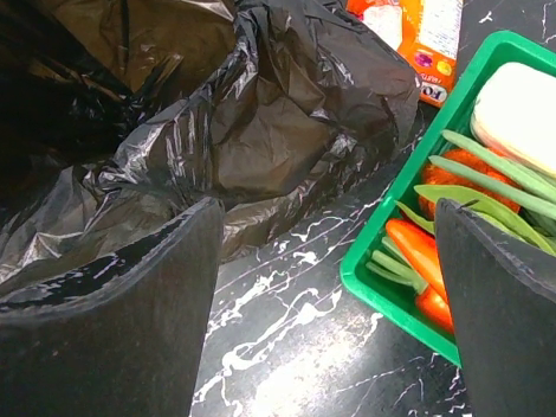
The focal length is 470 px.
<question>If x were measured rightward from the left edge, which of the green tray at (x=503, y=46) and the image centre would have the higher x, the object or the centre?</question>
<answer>the object</answer>
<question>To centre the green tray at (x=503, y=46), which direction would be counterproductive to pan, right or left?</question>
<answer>left</answer>
